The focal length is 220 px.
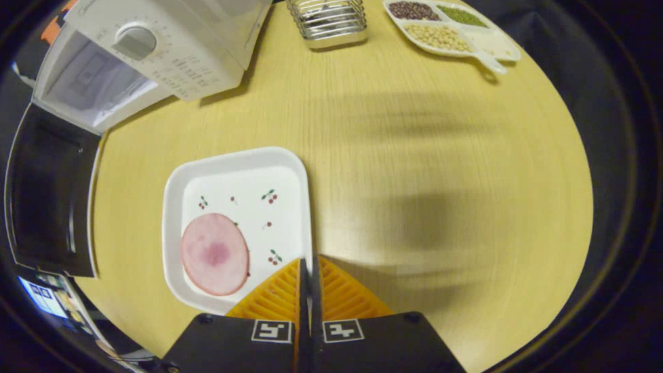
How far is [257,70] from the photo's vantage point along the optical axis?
0.683 ft

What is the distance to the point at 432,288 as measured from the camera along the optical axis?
12.9 centimetres

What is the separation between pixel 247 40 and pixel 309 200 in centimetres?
21.9

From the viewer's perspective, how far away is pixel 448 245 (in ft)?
0.44

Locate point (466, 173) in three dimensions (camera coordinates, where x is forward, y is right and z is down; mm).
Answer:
(144, 104, -9)

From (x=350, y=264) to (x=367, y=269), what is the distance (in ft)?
0.04

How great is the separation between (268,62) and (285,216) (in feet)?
0.66

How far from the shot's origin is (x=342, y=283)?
0.11 meters

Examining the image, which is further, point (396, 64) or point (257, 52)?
point (257, 52)

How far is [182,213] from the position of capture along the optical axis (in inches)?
6.79

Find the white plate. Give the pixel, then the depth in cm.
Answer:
(235,161), 16.6 cm

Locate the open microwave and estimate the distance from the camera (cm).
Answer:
(150, 43), 8.8 cm

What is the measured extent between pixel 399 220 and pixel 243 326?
0.12m

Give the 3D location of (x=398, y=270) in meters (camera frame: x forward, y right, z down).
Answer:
(0.138, 0.048, 0.067)

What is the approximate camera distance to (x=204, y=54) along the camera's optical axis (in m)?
0.13

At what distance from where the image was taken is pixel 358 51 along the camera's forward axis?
0.19 meters

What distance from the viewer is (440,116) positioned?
15.7 cm

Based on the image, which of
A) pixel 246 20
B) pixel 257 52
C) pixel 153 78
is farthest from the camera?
pixel 257 52

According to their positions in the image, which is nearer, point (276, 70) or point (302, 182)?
point (302, 182)
